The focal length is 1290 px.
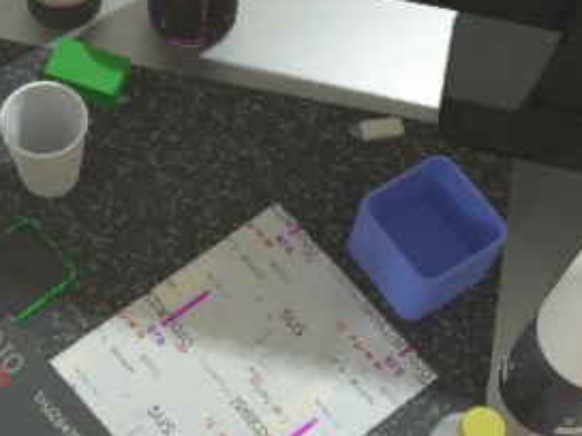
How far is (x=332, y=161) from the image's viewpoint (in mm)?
1212

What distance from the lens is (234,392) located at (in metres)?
1.10

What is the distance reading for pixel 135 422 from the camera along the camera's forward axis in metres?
1.08

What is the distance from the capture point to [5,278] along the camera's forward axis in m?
1.11

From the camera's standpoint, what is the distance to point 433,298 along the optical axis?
1.12 m

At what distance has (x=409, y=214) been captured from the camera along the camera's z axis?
3.912 ft
